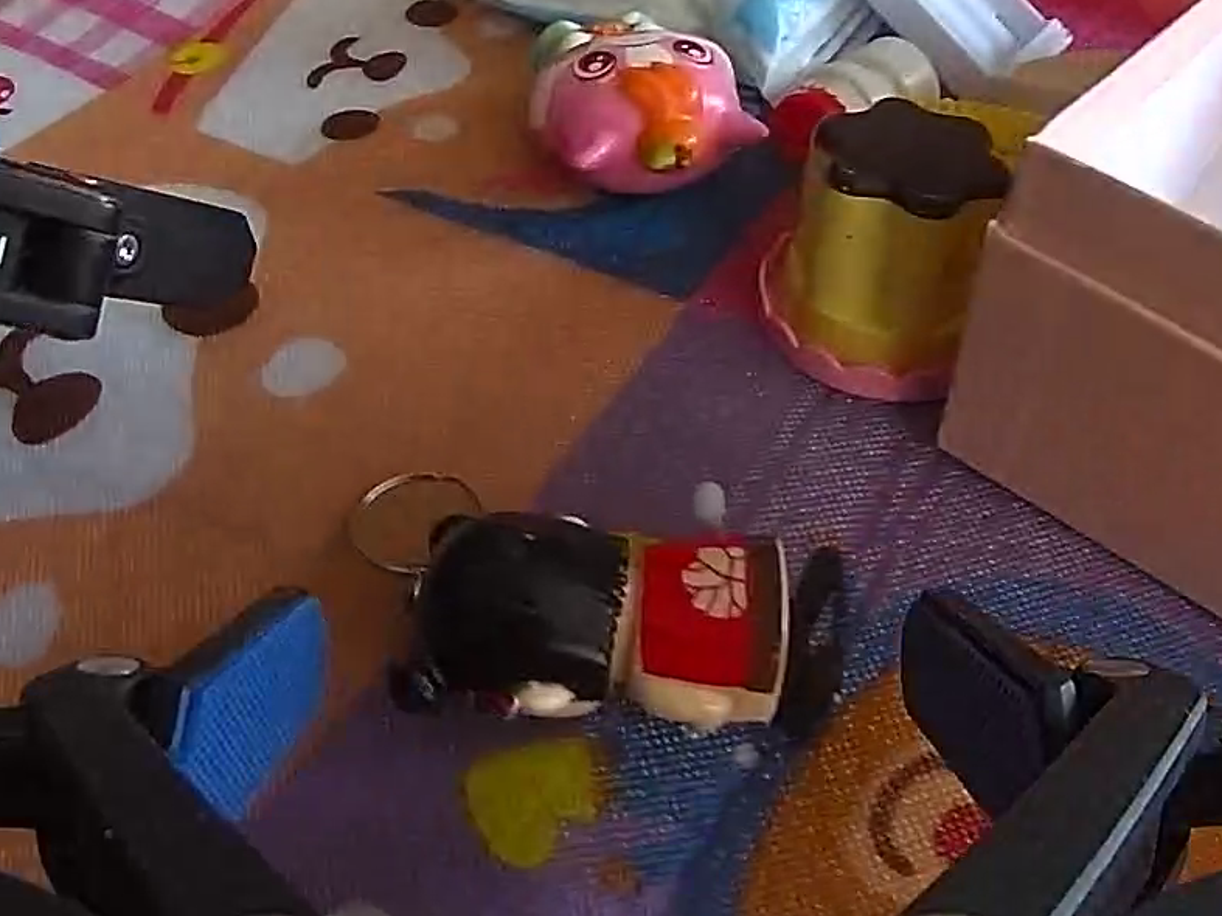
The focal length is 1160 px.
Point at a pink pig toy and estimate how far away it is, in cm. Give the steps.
Pixel: (634, 103)
Edge pixels: (529, 113), (738, 96)
Size in pixels = sqrt((738 - 529)^2 + (113 - 96)^2) = 210 px
Physical size: about 4.8 cm
Distance = focal length * physical size / size in pixels = 1160 * 4.8 / 210 = 26.5 cm
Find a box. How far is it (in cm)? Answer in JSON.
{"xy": [1211, 362], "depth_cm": 15.8}
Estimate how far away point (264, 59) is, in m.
0.334
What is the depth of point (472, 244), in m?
0.262
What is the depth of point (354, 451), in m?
0.213
